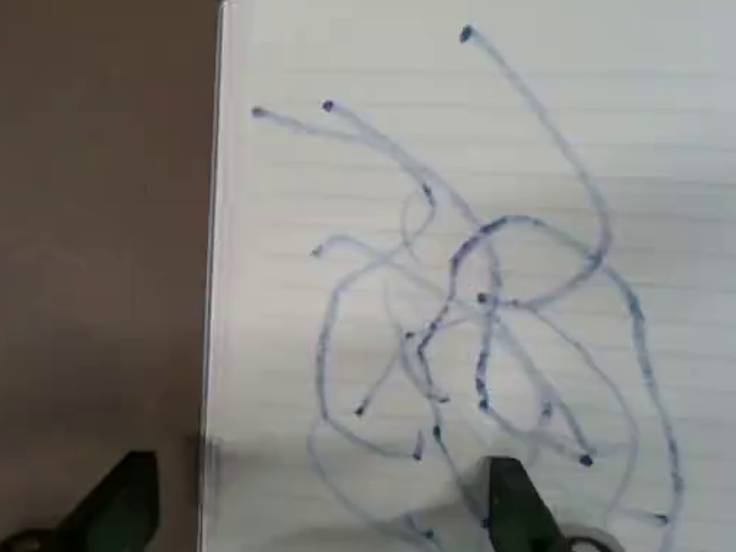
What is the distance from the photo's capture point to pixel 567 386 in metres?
0.139

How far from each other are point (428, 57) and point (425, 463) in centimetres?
10.3

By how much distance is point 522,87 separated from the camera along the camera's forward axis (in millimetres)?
137

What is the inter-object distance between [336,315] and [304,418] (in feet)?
0.095

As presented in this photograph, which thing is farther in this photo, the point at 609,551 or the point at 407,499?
the point at 407,499

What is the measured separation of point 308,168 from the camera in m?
0.146

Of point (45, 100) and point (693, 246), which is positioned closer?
point (693, 246)

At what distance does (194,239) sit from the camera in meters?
0.153

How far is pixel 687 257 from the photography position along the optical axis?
0.134 metres

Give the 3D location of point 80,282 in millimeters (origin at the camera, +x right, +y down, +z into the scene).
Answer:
(-83, 2, 159)

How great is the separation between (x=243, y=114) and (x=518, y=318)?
0.290 ft

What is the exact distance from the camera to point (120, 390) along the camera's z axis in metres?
0.158

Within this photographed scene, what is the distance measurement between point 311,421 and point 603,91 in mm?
110

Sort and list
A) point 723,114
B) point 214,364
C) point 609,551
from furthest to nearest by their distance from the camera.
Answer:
point 214,364, point 723,114, point 609,551

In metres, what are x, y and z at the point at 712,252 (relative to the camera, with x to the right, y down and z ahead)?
(0.081, -0.006, 0.134)

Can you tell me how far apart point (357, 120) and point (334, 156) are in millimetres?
11

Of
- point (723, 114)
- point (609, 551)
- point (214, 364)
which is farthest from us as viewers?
point (214, 364)

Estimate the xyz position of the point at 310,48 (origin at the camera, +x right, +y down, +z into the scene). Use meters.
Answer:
(-0.015, -0.059, 0.145)

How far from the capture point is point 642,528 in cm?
13.8

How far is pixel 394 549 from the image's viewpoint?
0.147 meters

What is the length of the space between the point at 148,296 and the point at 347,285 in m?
0.058

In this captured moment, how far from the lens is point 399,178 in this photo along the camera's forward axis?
5.59 inches

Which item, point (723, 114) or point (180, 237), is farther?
point (180, 237)
